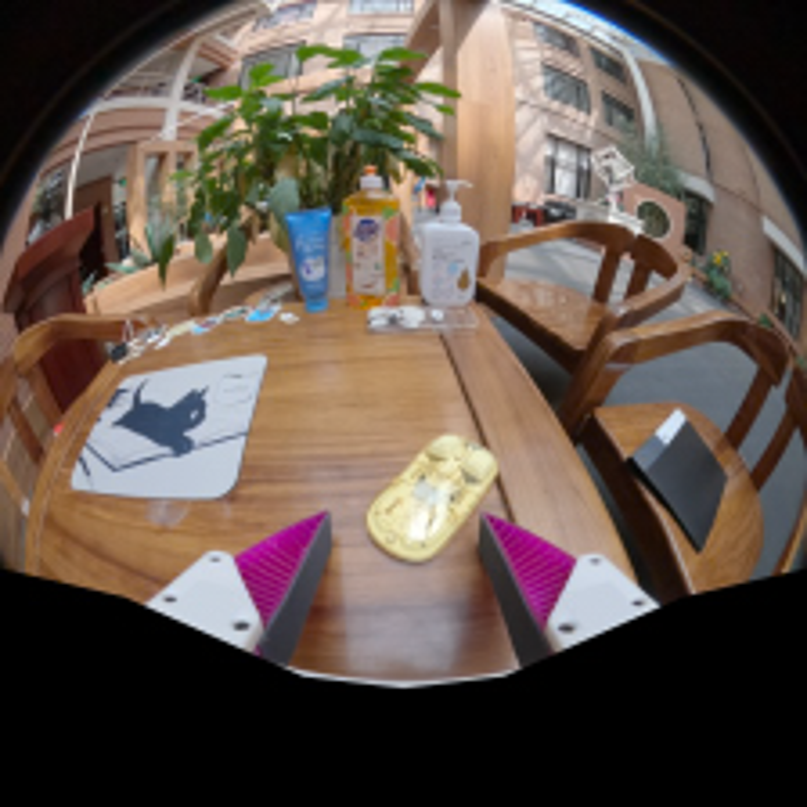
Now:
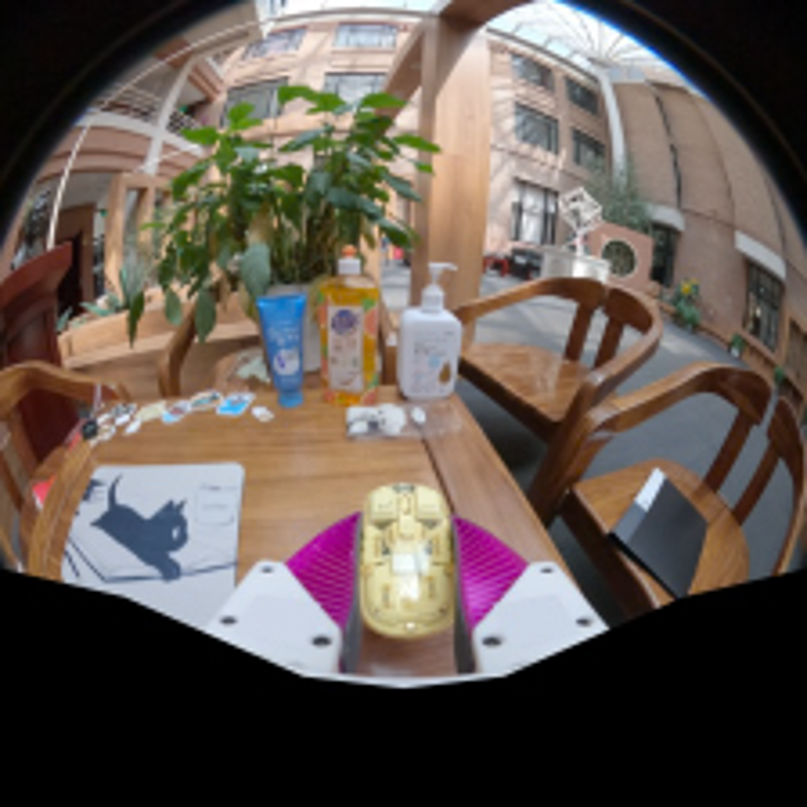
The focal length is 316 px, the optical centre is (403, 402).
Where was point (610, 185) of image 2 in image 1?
[643, 148]
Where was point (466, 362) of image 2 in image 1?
[494, 293]
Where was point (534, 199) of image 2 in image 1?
[568, 155]
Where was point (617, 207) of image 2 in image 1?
[650, 170]
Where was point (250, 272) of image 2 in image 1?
[279, 203]
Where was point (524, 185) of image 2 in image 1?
[556, 141]
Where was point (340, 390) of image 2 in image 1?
[363, 294]
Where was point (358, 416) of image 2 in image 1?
[379, 314]
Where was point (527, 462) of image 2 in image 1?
[556, 397]
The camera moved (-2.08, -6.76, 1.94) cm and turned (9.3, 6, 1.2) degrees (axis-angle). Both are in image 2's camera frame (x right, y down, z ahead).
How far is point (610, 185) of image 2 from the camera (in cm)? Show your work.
Match in image 1: (643, 148)
Lens distortion: too large to triangulate
Estimated depth ≈ 519.1 cm
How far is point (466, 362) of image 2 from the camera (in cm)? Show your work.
Match in image 1: (494, 293)
Lens distortion: too large to triangulate
Estimated depth ≈ 107.5 cm
